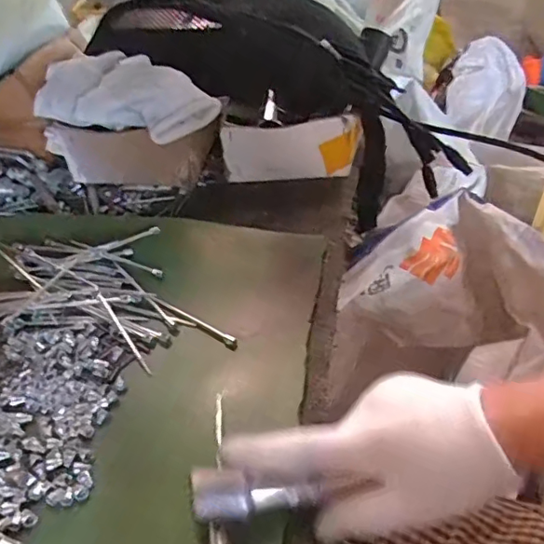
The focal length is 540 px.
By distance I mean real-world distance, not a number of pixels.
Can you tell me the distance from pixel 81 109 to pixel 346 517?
1.291 ft

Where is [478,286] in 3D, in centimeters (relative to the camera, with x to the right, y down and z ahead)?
(27.4, 1.9, 71.8)

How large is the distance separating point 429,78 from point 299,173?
0.978 m

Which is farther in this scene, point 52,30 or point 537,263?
point 537,263

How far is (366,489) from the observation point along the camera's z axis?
11.32 inches

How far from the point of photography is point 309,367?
1.266 feet

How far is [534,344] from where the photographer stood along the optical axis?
0.590 m

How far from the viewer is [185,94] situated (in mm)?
478

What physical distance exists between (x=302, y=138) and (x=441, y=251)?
227mm

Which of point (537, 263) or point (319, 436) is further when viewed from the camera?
point (537, 263)

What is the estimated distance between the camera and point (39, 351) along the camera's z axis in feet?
1.287

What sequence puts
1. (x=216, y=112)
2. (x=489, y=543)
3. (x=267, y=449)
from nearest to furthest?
(x=267, y=449), (x=489, y=543), (x=216, y=112)

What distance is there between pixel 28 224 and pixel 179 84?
7.46 inches

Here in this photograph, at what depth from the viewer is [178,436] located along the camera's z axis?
57.5 cm

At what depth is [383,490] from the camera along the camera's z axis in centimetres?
28.7

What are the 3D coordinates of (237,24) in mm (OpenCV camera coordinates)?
(-32, -224, 490)

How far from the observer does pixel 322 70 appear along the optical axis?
486 millimetres

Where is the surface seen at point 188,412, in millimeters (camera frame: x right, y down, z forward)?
(-91, 153, 589)

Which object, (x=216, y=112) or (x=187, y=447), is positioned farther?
(x=187, y=447)

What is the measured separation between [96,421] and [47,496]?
5.2cm

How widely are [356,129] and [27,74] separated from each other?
31.0 cm

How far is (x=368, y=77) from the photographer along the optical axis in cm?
47.6

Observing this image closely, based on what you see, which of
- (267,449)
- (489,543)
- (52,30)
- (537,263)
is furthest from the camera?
(537,263)
